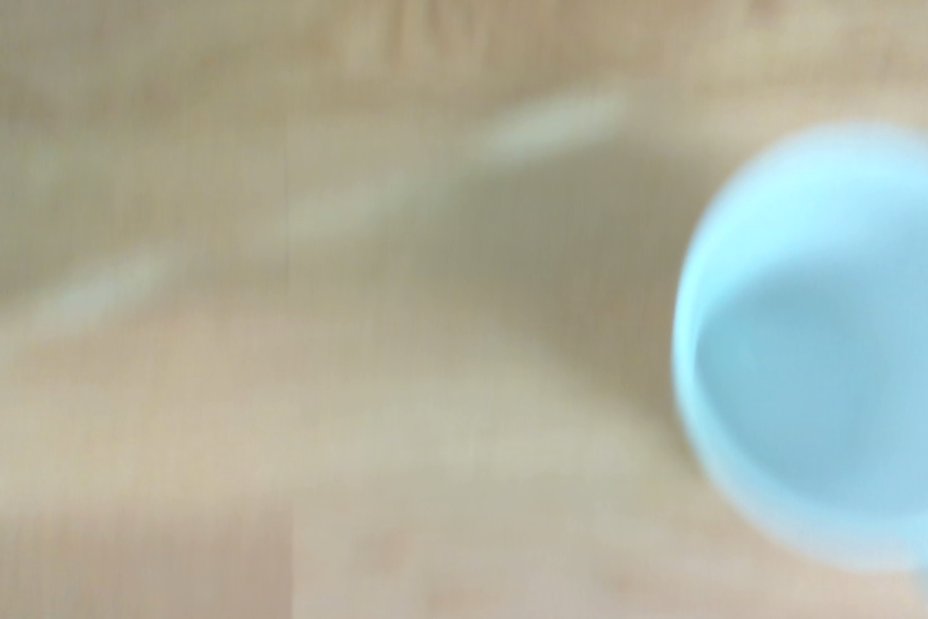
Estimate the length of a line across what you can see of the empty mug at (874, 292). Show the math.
True span ≈ 13.8 cm
Edge pixels: (824, 559), (904, 134)
Span in pixels = √((904 − 824)² + (559 − 134)²) = 432 px
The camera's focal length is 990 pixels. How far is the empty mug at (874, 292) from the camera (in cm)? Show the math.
Distance = focal length × true span / span in pixels = 990 × 13.8 / 432 = 31.6 cm
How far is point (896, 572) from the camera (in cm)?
30.2
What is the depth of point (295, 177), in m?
0.31
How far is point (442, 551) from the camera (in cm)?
29.9
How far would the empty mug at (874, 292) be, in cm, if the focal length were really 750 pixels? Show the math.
Distance = focal length × true span / span in pixels = 750 × 13.8 / 432 = 24.0 cm
